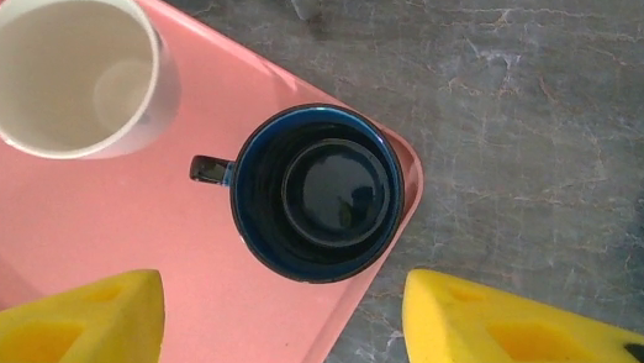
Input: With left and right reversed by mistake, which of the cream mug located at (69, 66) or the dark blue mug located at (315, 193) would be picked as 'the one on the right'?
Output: The cream mug
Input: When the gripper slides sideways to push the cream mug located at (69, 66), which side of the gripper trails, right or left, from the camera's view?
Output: Right
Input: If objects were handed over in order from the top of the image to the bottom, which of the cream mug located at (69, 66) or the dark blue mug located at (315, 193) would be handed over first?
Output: The cream mug
